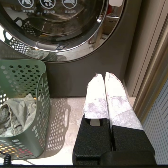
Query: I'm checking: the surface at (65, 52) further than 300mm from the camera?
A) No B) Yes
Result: B
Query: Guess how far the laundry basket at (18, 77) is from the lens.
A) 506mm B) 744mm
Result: B
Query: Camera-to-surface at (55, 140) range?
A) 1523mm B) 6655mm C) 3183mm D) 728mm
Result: D
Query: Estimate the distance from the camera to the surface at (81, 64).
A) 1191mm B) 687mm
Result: B
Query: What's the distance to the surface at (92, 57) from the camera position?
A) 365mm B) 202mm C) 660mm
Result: C
